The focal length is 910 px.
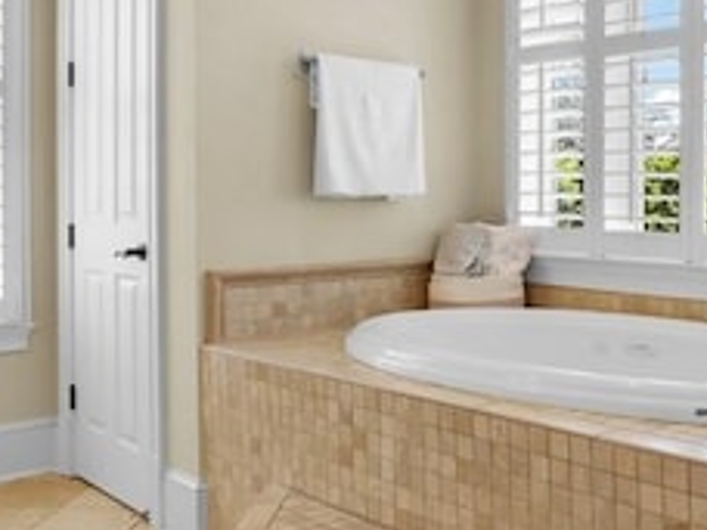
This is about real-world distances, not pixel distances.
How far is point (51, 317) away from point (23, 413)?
1.18 ft

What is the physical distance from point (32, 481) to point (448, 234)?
68.7 inches

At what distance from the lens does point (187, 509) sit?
290 centimetres

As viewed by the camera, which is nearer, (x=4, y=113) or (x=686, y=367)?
(x=686, y=367)

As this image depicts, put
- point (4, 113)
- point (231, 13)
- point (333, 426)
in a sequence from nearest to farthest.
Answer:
point (333, 426) → point (231, 13) → point (4, 113)

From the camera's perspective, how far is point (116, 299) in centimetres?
328

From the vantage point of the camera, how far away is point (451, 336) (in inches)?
117

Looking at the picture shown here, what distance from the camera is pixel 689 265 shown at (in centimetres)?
283

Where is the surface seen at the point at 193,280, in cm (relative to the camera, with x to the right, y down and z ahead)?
(-46, 4, 288)

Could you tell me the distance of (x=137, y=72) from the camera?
305cm

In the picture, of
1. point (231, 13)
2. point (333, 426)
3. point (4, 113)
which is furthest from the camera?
point (4, 113)

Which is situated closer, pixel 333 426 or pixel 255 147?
pixel 333 426

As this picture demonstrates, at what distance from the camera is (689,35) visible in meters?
2.79

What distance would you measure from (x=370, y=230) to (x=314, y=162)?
0.36 meters

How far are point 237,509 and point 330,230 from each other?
943 mm

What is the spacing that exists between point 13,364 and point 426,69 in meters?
1.87

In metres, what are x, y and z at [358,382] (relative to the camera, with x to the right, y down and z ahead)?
(0.03, 0.28, 2.26)

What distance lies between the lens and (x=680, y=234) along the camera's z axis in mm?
2861

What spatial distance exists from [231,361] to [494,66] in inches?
60.4

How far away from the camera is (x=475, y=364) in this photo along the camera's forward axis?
2.12 metres

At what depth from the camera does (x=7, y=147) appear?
3586mm

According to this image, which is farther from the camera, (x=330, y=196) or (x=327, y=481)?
(x=330, y=196)

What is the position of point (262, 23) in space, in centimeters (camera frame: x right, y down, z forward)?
(-27, -77, 293)
